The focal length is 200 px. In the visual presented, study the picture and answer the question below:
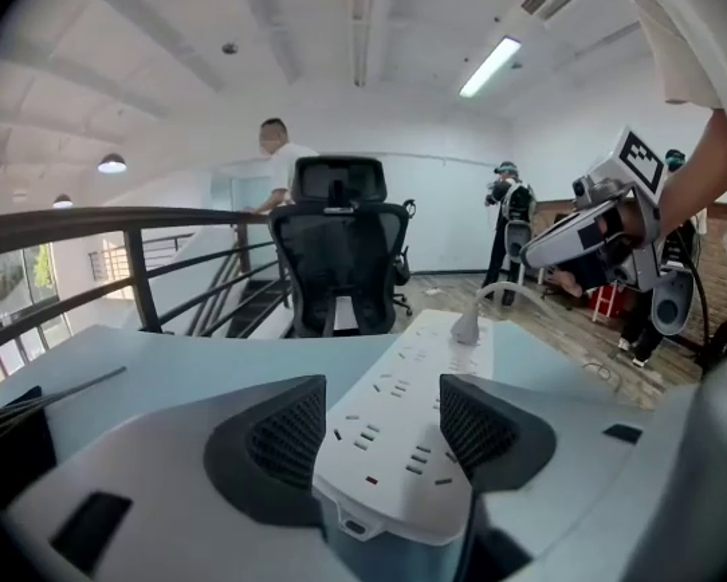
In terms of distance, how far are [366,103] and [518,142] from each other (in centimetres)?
291.1

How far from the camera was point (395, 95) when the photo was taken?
2.555m

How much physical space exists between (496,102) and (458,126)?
0.923 metres

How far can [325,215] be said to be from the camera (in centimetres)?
66.0

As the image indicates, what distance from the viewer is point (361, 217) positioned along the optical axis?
0.685m

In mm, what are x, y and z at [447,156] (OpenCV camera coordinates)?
(1450, -2394, 2941)

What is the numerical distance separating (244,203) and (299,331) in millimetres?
4859

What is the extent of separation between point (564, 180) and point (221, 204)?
6.691 metres

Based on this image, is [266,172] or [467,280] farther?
[266,172]

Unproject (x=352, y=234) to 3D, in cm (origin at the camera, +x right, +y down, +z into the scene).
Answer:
(-4.4, -20.9, 72.4)

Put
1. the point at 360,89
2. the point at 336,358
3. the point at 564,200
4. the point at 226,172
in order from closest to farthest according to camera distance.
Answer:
1. the point at 336,358
2. the point at 564,200
3. the point at 360,89
4. the point at 226,172

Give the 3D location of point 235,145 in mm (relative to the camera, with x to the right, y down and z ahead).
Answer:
(-2373, -2541, 2831)

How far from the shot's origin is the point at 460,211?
3.300 metres

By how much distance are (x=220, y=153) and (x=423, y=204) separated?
3860 millimetres

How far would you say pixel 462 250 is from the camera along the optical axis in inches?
139.51

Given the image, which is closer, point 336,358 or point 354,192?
point 336,358

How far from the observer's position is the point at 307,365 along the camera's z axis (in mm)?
208

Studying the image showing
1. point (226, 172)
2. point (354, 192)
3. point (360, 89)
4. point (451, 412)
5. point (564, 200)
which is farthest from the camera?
point (226, 172)

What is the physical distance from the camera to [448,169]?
3041 millimetres

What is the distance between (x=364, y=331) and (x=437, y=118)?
3.902m

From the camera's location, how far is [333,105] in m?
2.635

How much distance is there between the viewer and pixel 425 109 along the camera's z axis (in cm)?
263.1
